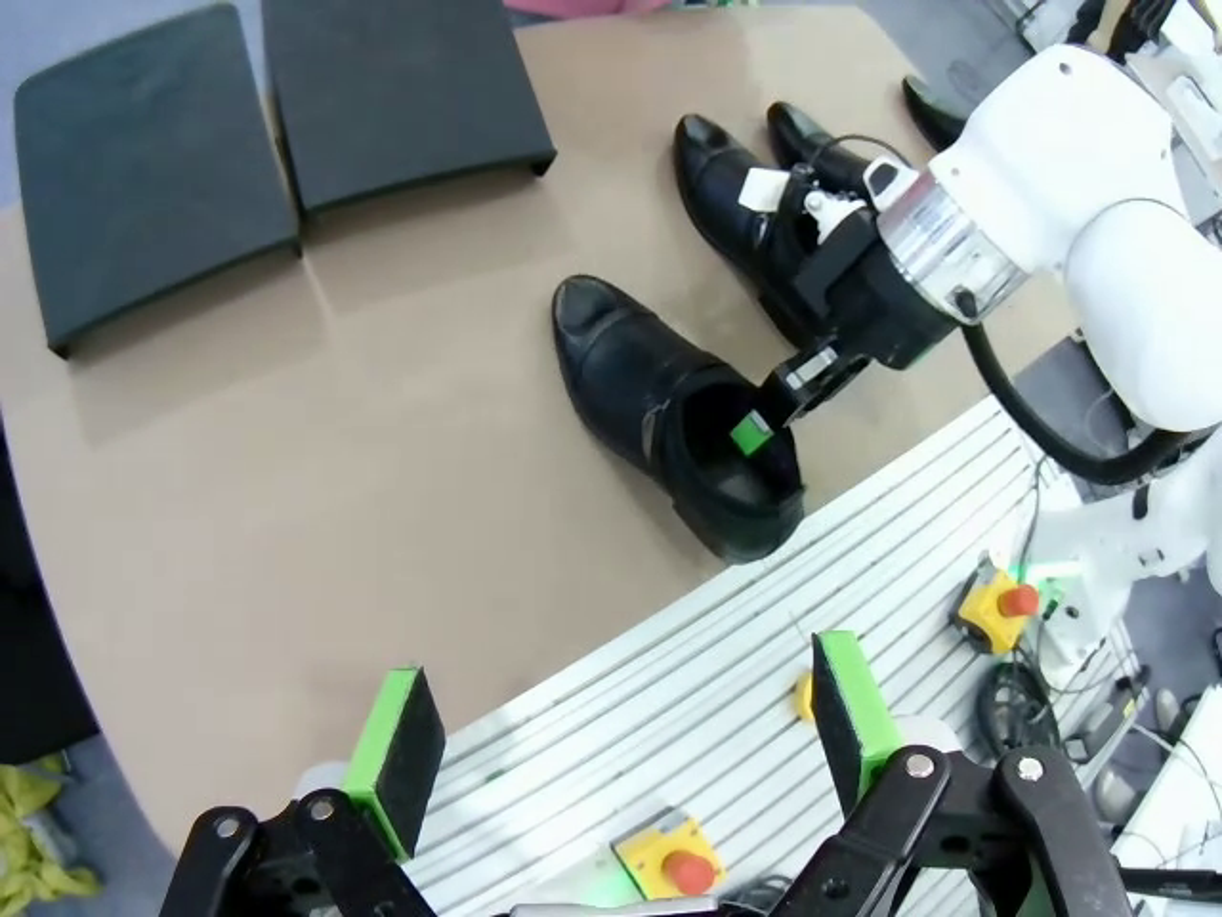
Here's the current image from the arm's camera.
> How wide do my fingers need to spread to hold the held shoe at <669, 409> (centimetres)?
10cm or so.
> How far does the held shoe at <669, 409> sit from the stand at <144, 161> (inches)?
Close to 17in.
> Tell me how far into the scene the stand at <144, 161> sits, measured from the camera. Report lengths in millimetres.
It's 404mm away.
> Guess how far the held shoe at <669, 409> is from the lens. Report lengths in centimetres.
The held shoe at <669, 409> sits about 46cm away.
